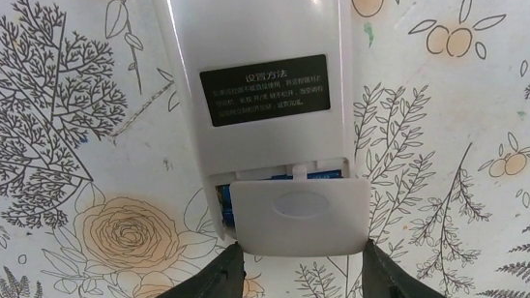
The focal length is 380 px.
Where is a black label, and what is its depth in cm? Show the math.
Position in the image: (284, 87)
Edges: (207, 99), (328, 81)
Size in the image = sqrt((328 - 207)**2 + (99 - 81)**2) = 122 px
True size ~ 3.6 cm
Distance = focal length * true size / size in the image = 380 * 3.6 / 122 = 11.2 cm
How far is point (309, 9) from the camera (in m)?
0.10
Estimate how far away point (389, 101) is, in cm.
13.8
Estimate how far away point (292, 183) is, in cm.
12.9
